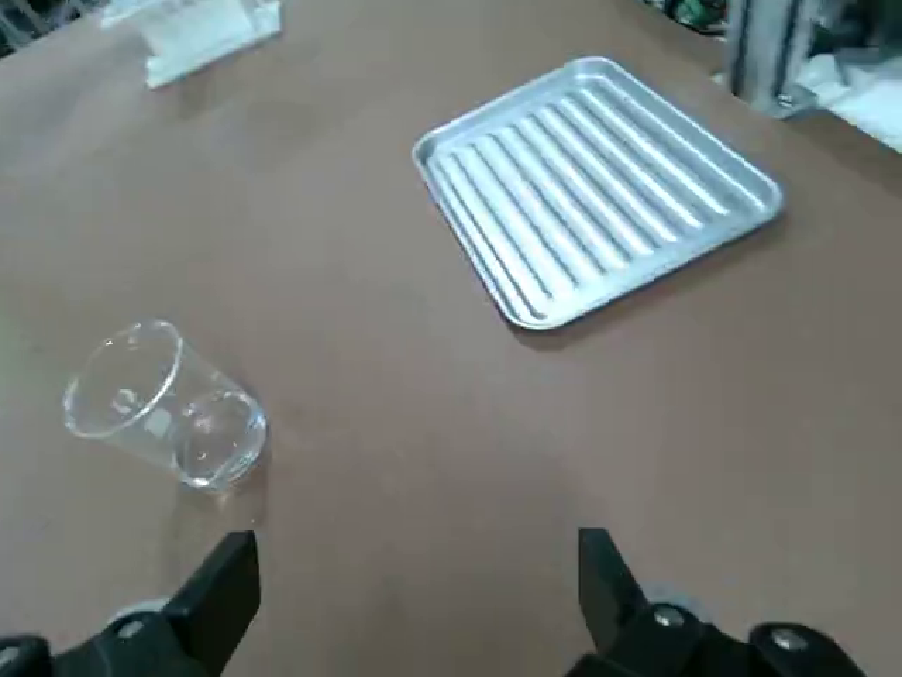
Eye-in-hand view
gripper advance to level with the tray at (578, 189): 27.7cm
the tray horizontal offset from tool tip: right: 10.3cm
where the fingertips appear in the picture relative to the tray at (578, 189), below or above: below
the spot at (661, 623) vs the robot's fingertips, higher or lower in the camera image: lower
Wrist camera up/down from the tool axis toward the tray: up
